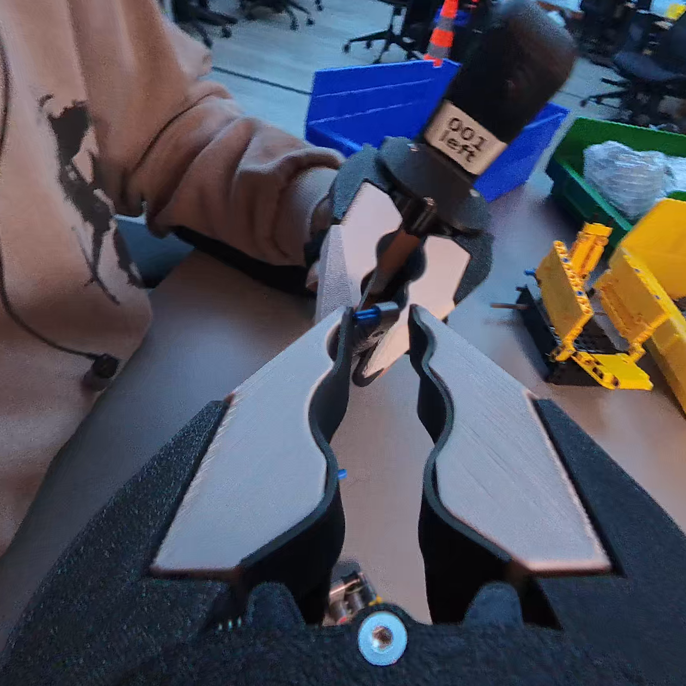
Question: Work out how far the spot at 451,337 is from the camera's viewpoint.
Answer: 0.115 m

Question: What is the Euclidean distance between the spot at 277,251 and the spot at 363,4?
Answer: 5.824 m

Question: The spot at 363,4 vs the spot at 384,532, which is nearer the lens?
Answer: the spot at 384,532

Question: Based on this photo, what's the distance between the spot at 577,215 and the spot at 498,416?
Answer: 0.572 m

